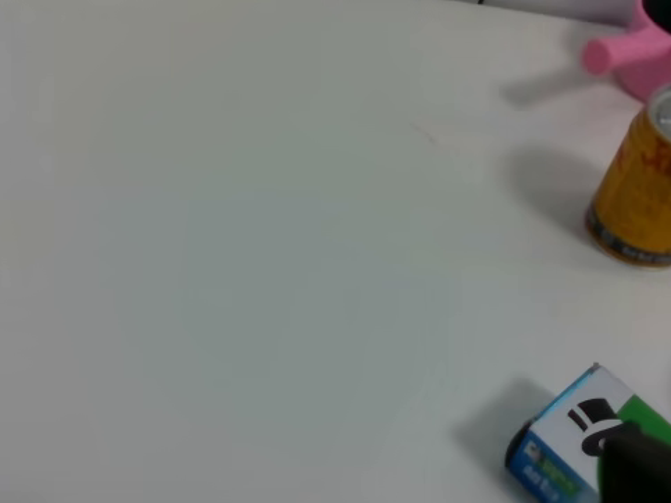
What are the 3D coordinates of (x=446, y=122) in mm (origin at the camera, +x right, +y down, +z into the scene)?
(78, -91, 599)

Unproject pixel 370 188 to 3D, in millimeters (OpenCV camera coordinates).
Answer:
(22, -41, 546)

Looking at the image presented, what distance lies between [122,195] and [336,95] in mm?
177

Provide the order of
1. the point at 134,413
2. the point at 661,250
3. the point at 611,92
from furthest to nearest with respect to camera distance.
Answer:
1. the point at 611,92
2. the point at 661,250
3. the point at 134,413

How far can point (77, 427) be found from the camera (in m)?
0.410

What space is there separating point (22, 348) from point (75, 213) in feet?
0.323

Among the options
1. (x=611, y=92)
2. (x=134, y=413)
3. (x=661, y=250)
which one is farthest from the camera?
(x=611, y=92)

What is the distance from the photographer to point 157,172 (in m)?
0.532

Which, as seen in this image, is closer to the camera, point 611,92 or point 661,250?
point 661,250

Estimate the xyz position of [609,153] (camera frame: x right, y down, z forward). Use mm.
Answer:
(190, -68, 593)

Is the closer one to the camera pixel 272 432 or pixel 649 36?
pixel 272 432

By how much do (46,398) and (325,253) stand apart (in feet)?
0.581

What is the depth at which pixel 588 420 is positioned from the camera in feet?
1.284

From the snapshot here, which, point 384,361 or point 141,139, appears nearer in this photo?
point 384,361

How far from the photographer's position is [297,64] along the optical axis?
2.050ft

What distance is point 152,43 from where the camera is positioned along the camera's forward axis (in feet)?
2.038

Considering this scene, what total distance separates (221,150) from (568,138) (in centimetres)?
24.4

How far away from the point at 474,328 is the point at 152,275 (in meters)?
0.185

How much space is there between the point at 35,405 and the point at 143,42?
1.006 ft

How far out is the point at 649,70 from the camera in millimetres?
615

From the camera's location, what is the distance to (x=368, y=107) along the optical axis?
0.600 meters

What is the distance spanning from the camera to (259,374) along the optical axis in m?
0.442

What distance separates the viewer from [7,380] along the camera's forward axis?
0.423 meters
